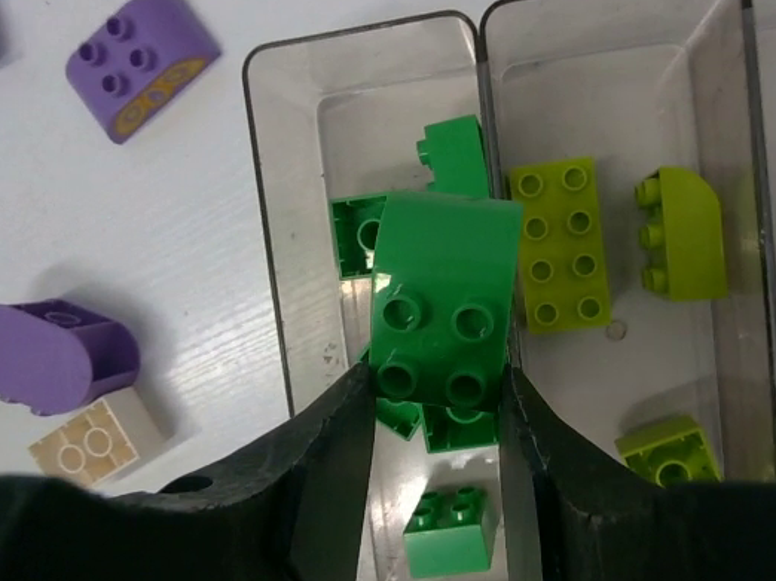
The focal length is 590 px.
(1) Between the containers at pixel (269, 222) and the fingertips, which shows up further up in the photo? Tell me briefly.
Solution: In the photo, the containers at pixel (269, 222) appears further up.
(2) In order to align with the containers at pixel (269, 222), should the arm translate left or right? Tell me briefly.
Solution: Going by the photo, left.
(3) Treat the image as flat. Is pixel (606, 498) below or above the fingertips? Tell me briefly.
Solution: Pixel (606, 498) appears below the fingertips in the image.
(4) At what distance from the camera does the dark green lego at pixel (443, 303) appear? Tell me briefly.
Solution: Maybe 5 inches.
